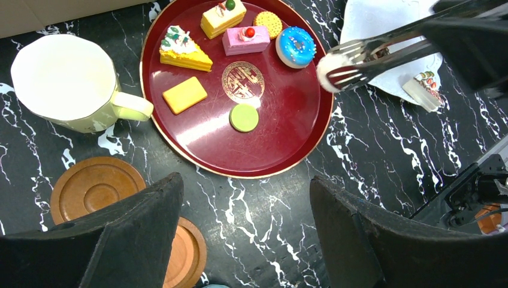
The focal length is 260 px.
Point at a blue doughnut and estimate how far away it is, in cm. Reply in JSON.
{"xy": [297, 44], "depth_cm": 41.9}
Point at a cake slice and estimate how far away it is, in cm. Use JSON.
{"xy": [182, 54], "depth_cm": 35.1}
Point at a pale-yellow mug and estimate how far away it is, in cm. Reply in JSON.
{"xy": [62, 69], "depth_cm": 23.7}
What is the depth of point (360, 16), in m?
0.49
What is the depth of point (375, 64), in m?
0.32
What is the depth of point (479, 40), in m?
0.22
